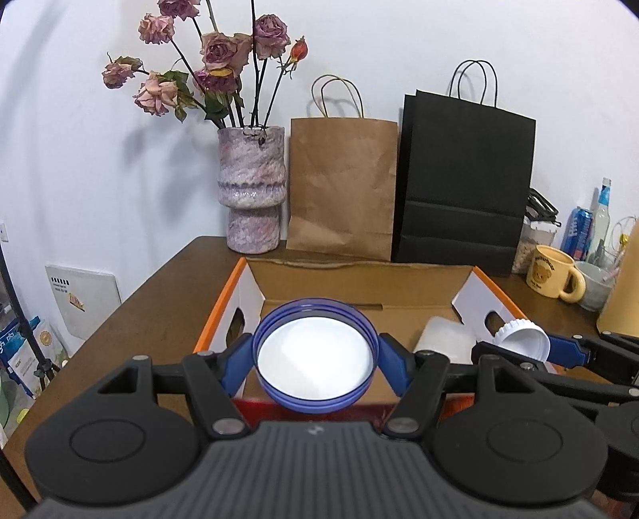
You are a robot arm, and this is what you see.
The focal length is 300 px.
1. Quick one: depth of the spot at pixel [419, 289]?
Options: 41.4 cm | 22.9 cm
41.4 cm
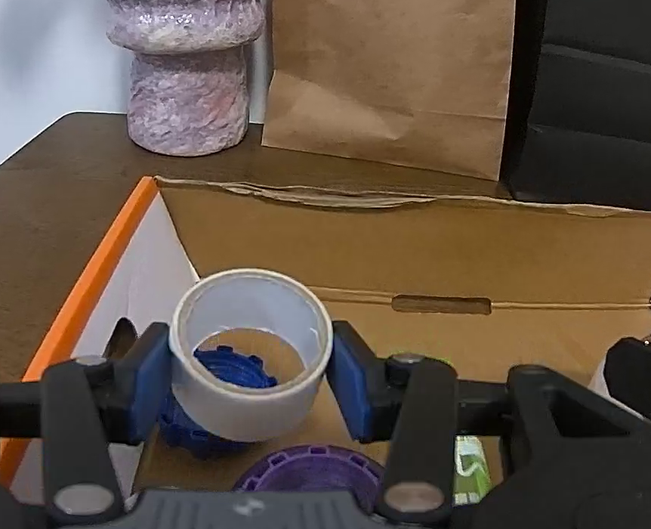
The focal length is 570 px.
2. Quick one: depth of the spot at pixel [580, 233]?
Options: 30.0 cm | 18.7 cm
30.0 cm
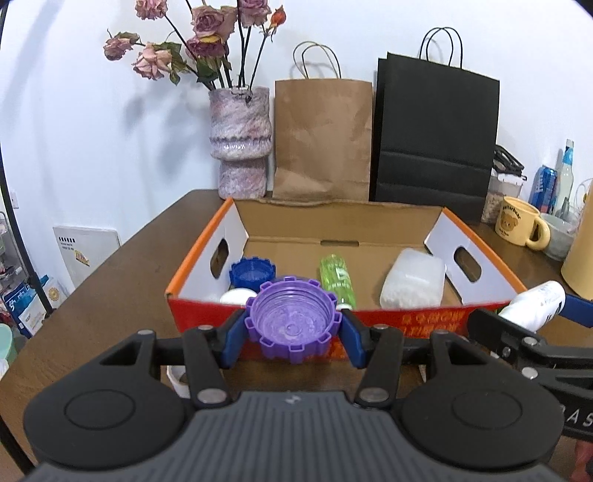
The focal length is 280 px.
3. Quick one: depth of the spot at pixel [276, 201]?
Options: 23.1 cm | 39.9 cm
39.9 cm
